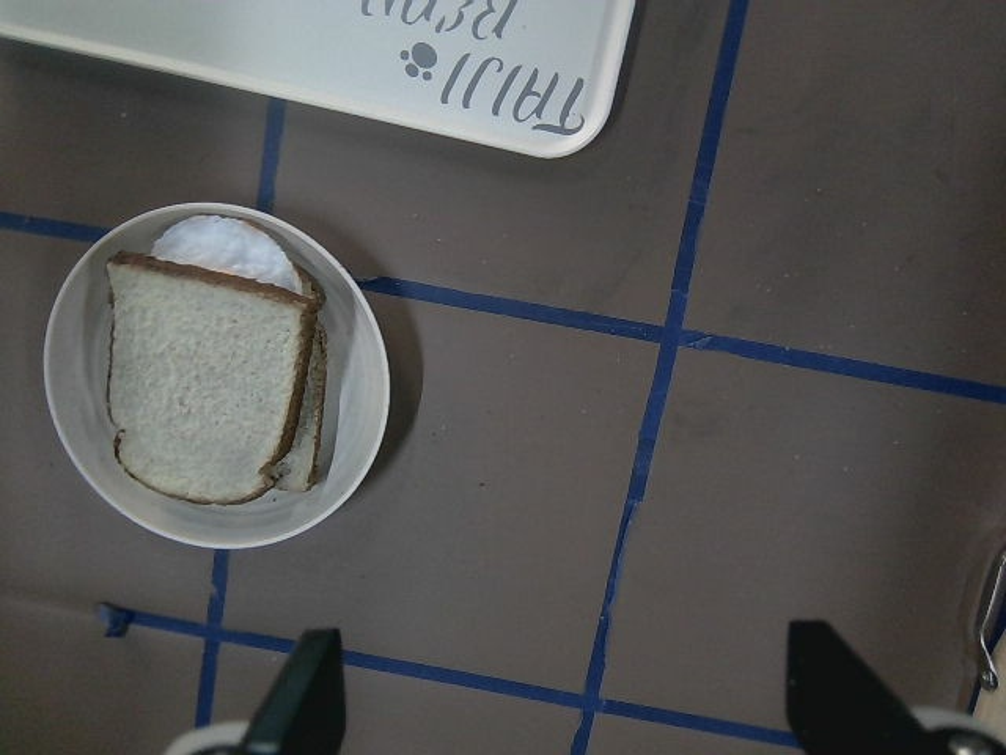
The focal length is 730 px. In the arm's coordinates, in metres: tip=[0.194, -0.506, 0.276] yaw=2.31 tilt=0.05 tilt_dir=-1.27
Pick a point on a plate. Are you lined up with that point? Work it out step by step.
Plate: at (357, 392)
Going straight down, the gripper lands at: (547, 431)
Offset right in the image ≈ -0.111 m
Offset up in the image ≈ 0.027 m
Image right, in the arm's axes = (cos(yaw), sin(yaw)) = (cos(2.31), sin(2.31)) = (-0.674, 0.739)
Image up, in the arm's axes = (-sin(yaw), cos(yaw)) = (-0.739, -0.674)
Move = offset right * image right + offset up * image up = -0.111 * (-0.674, 0.739) + 0.027 * (-0.739, -0.674) = (0.055, -0.100) m
Goal = tip + move = (0.194, -0.506) + (0.055, -0.100) = (0.249, -0.606) m
Distance to move = sqrt(0.055^2 + (-0.100)^2) = 0.114 m
Lined up (within 0.02 m)? 0.114 >= 0.02, so no
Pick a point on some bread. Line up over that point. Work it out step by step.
Bread: at (211, 346)
Going straight down, the gripper lands at: (547, 431)
Offset right in the image ≈ -0.181 m
Offset up in the image ≈ 0.057 m
Image right, in the arm's axes = (cos(yaw), sin(yaw)) = (cos(2.31), sin(2.31)) = (-0.674, 0.739)
Image up, in the arm's axes = (-sin(yaw), cos(yaw)) = (-0.739, -0.674)
Move = offset right * image right + offset up * image up = -0.181 * (-0.674, 0.739) + 0.057 * (-0.739, -0.674) = (0.080, -0.172) m
Goal = tip + move = (0.194, -0.506) + (0.080, -0.172) = (0.274, -0.678) m
Distance to move = sqrt(0.080^2 + (-0.172)^2) = 0.190 m
Lined up before moving (within 0.02 m)? 0.190 >= 0.02, so no
